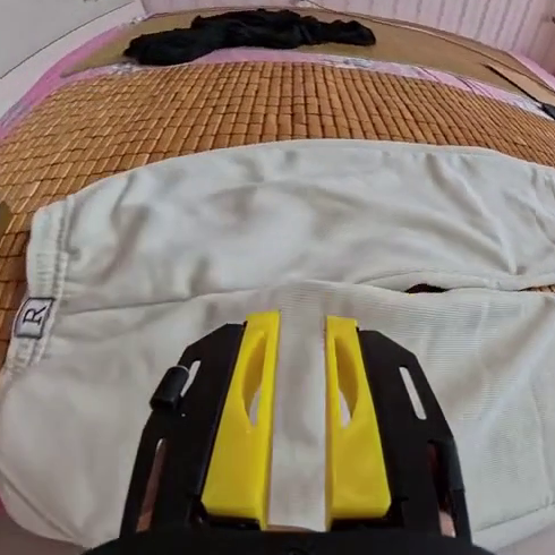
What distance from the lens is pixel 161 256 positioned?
0.363 m

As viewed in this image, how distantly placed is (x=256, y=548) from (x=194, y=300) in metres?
0.292

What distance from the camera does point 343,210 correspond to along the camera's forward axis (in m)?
0.427

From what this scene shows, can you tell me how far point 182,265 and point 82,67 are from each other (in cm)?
114.1

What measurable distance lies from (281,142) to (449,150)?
0.316 metres

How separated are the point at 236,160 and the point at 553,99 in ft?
5.243

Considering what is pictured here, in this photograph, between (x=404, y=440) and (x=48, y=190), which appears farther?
(x=48, y=190)

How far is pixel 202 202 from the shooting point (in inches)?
16.46

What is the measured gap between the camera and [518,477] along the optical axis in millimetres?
219

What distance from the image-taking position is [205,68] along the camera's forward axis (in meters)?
0.795

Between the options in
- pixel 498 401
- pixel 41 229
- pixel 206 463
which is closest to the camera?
pixel 206 463

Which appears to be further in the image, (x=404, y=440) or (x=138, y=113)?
(x=138, y=113)

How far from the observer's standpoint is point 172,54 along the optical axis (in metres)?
0.831

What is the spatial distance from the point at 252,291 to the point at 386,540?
29.5 centimetres

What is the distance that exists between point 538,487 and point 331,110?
725 mm

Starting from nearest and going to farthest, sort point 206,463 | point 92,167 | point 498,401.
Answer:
1. point 206,463
2. point 498,401
3. point 92,167

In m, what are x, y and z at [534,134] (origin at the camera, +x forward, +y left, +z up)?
(0.696, -0.734, 0.448)

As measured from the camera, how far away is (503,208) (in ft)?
1.493

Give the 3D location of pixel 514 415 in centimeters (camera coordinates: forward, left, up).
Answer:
(25.6, -25.1, -14.1)

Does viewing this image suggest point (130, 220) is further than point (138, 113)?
No

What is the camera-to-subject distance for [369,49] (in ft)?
3.275

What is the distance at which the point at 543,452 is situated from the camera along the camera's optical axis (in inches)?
9.02

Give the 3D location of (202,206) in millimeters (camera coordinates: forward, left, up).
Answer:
(414, 100, 94)
